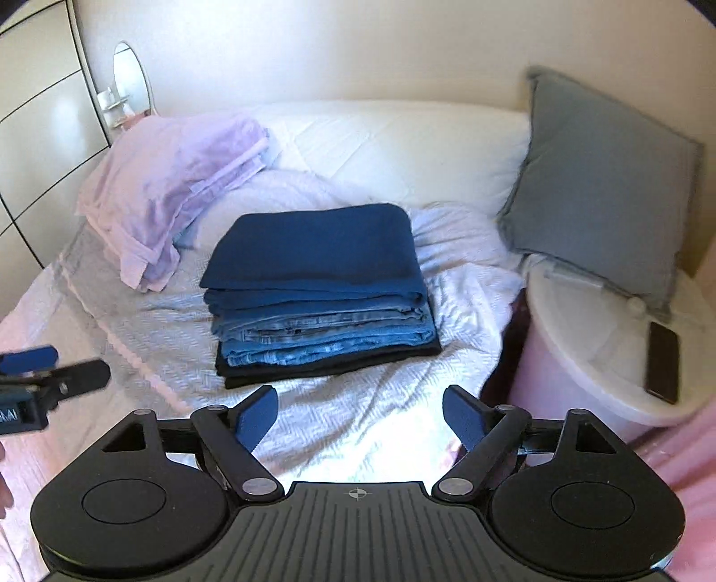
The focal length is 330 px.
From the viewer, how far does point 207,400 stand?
45.1 cm

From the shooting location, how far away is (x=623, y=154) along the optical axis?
1.372ft

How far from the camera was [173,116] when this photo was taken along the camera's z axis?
1048mm

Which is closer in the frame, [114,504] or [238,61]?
[114,504]

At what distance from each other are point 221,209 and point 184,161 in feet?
0.48

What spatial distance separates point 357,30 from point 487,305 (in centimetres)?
70.2

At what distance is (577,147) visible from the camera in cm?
46.1

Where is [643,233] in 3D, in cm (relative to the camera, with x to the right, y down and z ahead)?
(52.3, -14.1, 44.5)

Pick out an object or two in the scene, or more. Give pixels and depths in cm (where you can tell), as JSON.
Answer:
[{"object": "lilac pillow", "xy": [178, 188], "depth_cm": 59.6}, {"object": "white round side table", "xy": [603, 349], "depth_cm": 44.2}, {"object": "oval mirror", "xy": [132, 80]}, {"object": "grey cushion", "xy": [600, 178], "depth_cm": 45.8}, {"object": "cupboard", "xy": [40, 134]}, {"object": "dark phone", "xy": [662, 363]}]

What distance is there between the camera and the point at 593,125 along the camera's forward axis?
43.0cm

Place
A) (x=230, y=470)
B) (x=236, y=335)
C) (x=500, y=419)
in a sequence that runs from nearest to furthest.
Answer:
(x=230, y=470)
(x=500, y=419)
(x=236, y=335)

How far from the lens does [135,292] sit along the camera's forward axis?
61.5cm

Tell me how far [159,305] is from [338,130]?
0.53 m

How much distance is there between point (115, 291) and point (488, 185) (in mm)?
844

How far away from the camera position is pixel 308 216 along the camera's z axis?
53.7cm

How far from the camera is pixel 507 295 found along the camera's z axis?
51.5 cm

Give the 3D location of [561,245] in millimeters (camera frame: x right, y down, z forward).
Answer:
(373, -121, 538)

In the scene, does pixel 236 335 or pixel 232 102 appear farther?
pixel 232 102
